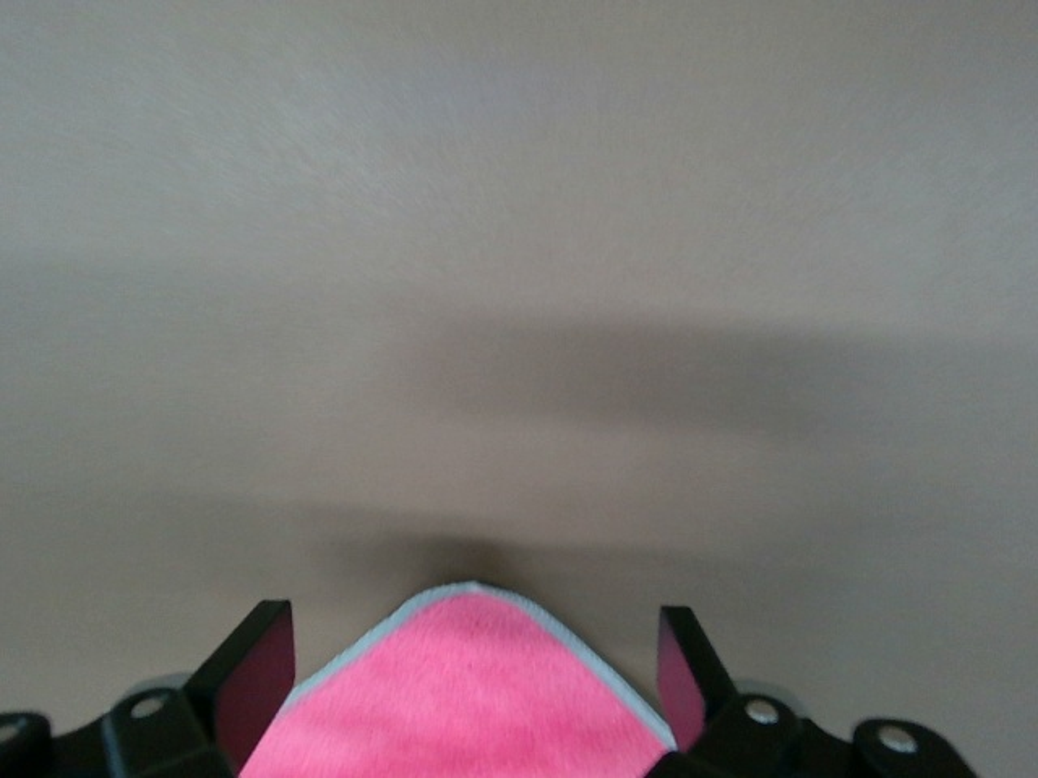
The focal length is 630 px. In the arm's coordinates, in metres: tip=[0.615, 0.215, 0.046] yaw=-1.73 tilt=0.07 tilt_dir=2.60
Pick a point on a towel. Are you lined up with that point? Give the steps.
Towel: pixel (471, 684)
Spot straight below the gripper: (493, 541)
Offset right in the picture ≈ -0.009 m
Offset up in the picture ≈ -0.052 m
Picture right, in the arm's axes = (cos(yaw), sin(yaw)) = (cos(-1.73), sin(-1.73)) = (-0.159, -0.987)
Picture up, in the arm's axes = (-sin(yaw), cos(yaw)) = (0.987, -0.159)
Move = offset right × picture right + offset up × picture up = -0.009 × (-0.159, -0.987) + (-0.052) × (0.987, -0.159) = (-0.050, 0.017) m
Goal = tip + move = (0.615, 0.215) + (-0.050, 0.017) = (0.565, 0.232) m
Distance to move = √((-0.050)² + 0.017²) = 0.053 m
Lined up (within 0.02 m)? 0.053 ≥ 0.02, so no
